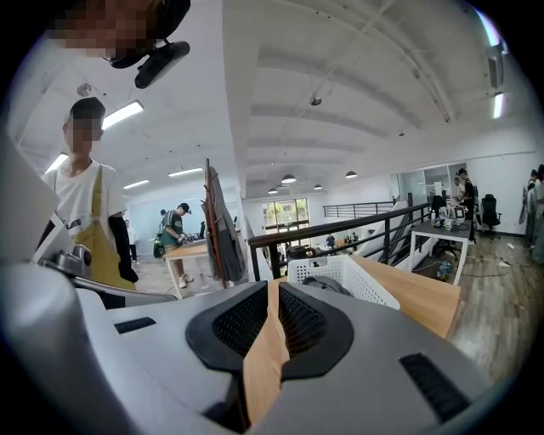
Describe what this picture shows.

A fisheye view from a gripper shows a bright white workshop-like room with people standing around, tables, a dark railing and a white basket near the gripper.

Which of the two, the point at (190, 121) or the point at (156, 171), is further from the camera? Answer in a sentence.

Of the pair the point at (190, 121) and the point at (156, 171), the one farther out is the point at (156, 171).

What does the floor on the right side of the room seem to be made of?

The floor seems to be made of wood or wood-look planks.

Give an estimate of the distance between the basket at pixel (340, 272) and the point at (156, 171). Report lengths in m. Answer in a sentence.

Between the basket at pixel (340, 272) and the point at (156, 171), the distance is 6.15 m.

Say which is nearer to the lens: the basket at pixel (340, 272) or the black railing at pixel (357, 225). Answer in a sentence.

Of the black railing at pixel (357, 225) and the basket at pixel (340, 272), the one nearer the lens is the basket.

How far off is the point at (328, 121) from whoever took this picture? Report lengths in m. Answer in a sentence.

The range from the camera to the point at (328, 121) is 3.09 m.

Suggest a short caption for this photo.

Gripper's view of a busy white workspace

